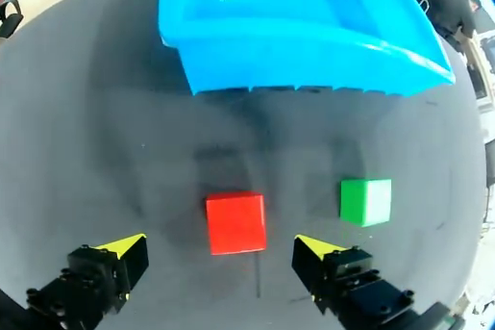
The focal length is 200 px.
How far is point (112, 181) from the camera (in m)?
0.125
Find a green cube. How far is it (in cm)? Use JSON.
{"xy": [365, 198], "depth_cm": 10.0}
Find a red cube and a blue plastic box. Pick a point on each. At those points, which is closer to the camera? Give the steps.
Red cube: at (235, 213), depth ≈ 9.8 cm
Blue plastic box: at (266, 8), depth ≈ 13.0 cm
Comparison: 9.8 < 13.0
Closer to the camera: red cube
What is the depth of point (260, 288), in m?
0.122
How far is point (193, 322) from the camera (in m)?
0.119
